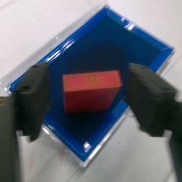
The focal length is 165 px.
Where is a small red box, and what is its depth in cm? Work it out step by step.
Position in the image: (91, 89)
Endpoints: (64, 93), (119, 89)
Size in the image = √((119 - 64)² + (93 - 89)²) = 55 px
Actual size ≈ 3.3 cm
Depth = focal length × actual size / size in the image = 165 × 3.3 / 55 = 9.9 cm
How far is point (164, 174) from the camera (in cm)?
12.4
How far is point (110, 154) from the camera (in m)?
0.129
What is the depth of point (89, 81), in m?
0.096
